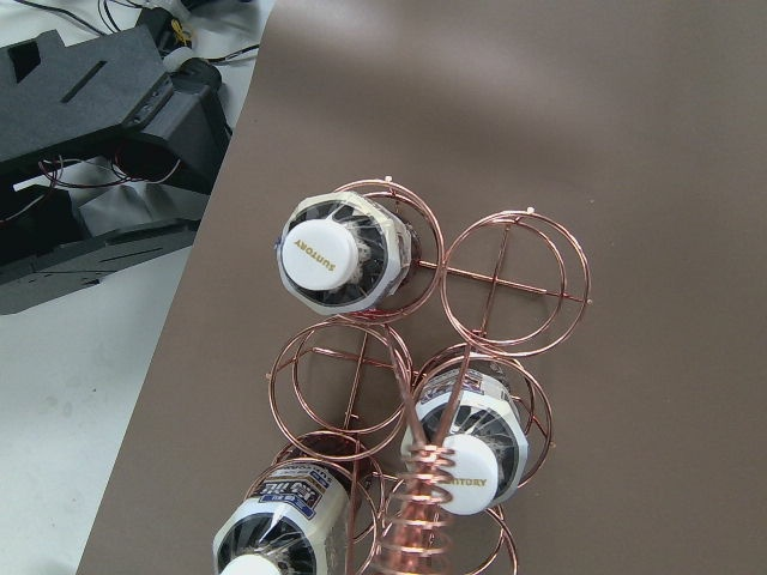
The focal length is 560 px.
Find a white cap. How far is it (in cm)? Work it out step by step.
Location: (320, 254)
Edges: (282, 255), (357, 255)
Apparent size = 357 - 282 = 75 px
True size ≈ 3.2 cm
Distance = focal length * true size / apparent size = 560 * 3.2 / 75 = 23.9 cm
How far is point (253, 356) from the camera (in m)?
0.46
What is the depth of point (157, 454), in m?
0.47
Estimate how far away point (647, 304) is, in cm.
43.5
